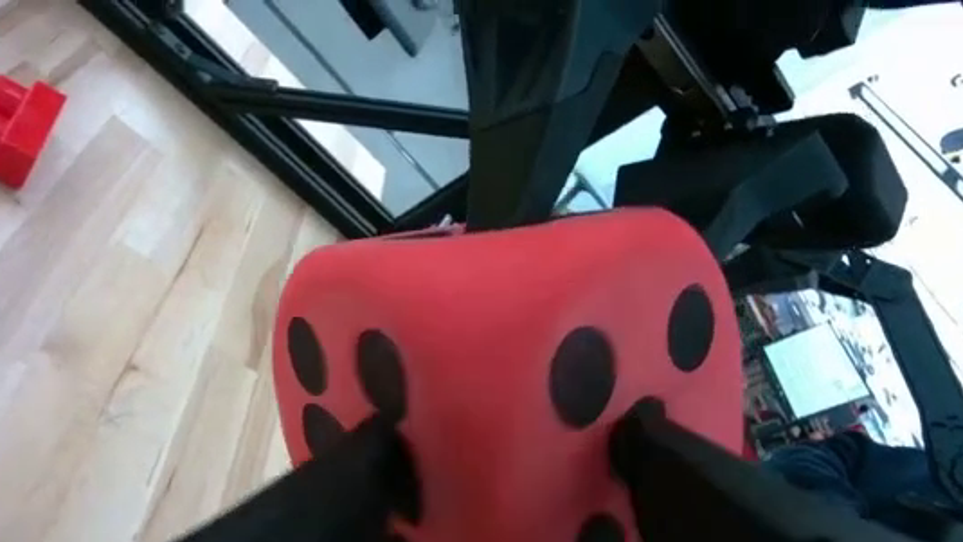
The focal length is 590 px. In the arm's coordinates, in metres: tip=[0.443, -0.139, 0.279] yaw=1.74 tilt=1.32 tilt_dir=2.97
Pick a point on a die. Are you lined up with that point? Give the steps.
Die: pixel (490, 335)
Where the gripper would land if lowered vertically: (510, 431)
Error right in the image: about -0.026 m
Error up in the image: about -0.005 m (measured in the arm's xy plane; from this camera angle, the point appears above the landing spot)
Image right, in the arm's axes = (cos(yaw), sin(yaw)) = (cos(1.74), sin(1.74)) = (-0.168, 0.986)
Image up, in the arm's axes = (-sin(yaw), cos(yaw)) = (-0.986, -0.168)
Move = error right * image right + error up * image up = -0.026 * (-0.168, 0.986) + (-0.005) * (-0.986, -0.168) = (0.009, -0.025) m
Target = tip + move = (0.443, -0.139) + (0.009, -0.025) = (0.452, -0.164) m
Distance to move = sqrt(0.009^2 + (-0.025)^2) = 0.027 m
Lined up (within 0.02 m)? 0.027 >= 0.02, so no
